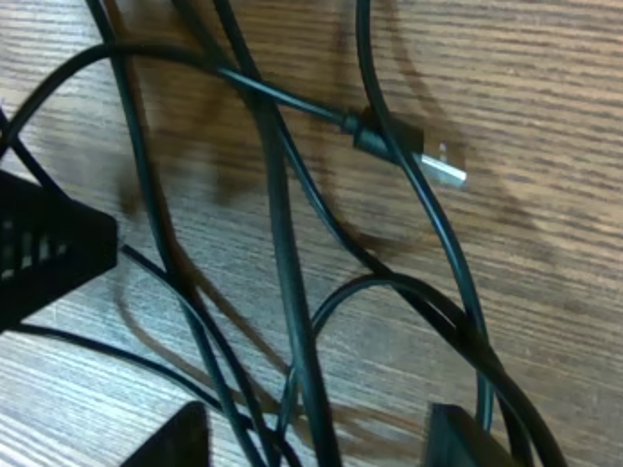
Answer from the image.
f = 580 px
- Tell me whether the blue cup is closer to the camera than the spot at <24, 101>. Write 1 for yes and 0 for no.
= Blue cup not found
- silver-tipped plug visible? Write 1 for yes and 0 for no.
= 1
